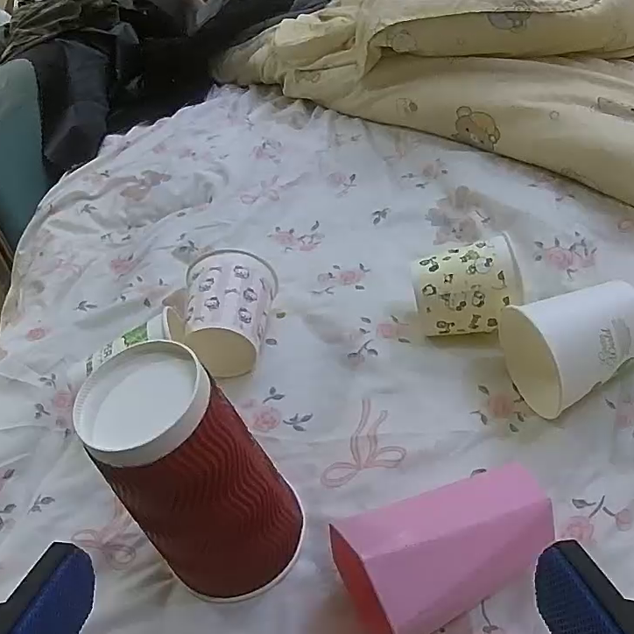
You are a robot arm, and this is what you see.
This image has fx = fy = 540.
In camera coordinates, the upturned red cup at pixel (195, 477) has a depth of 21.2 cm.
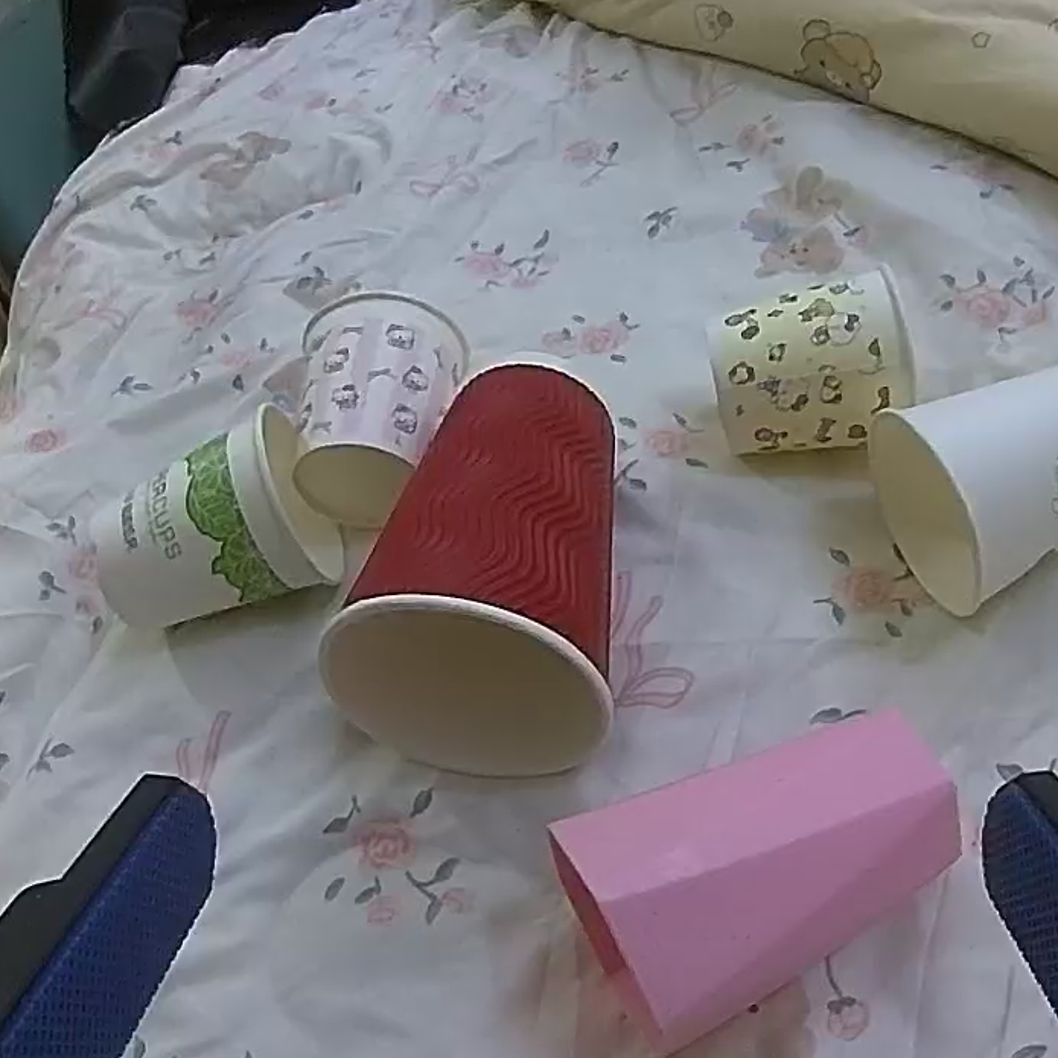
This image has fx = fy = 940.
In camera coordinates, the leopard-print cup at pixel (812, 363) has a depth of 31.6 cm.
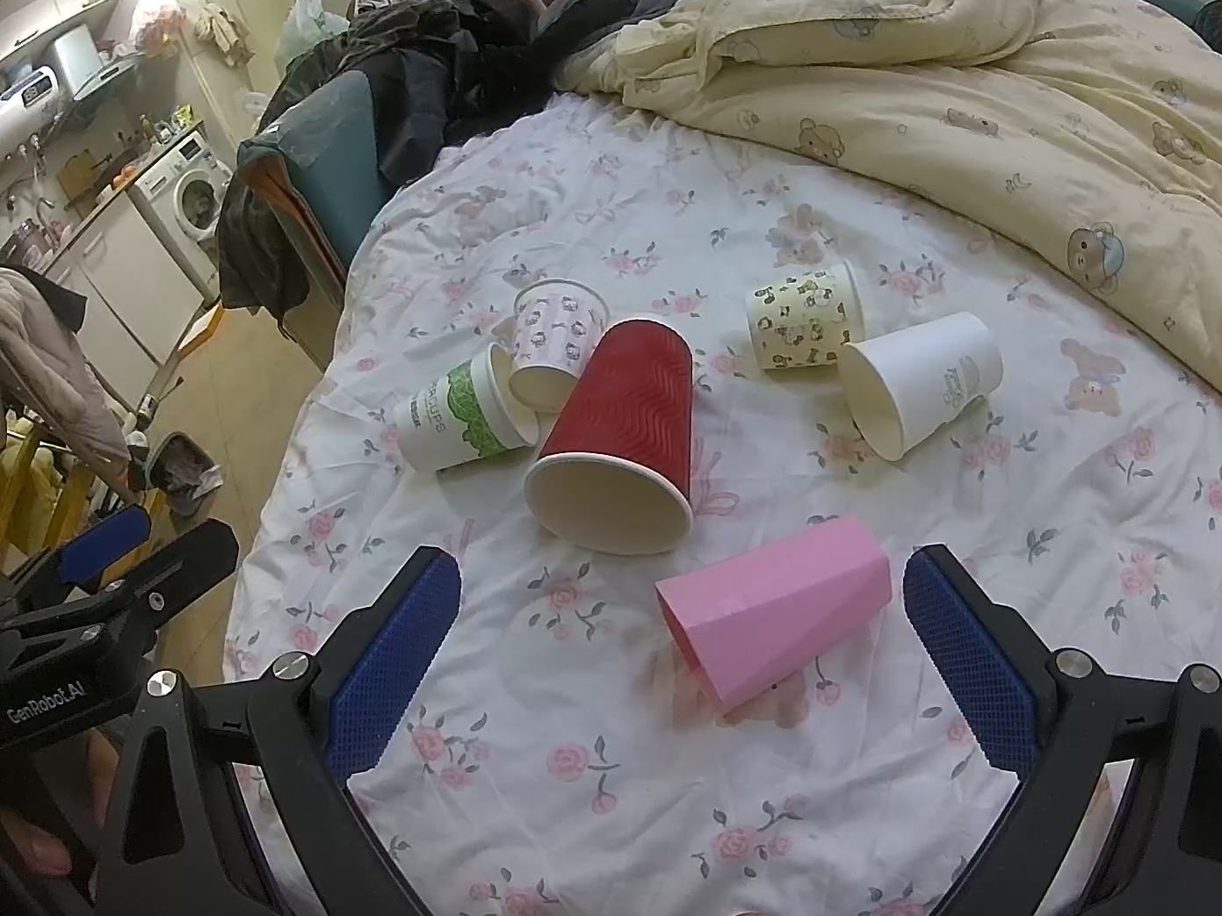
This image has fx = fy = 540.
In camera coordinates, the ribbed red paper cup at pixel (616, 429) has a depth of 25.5 cm.
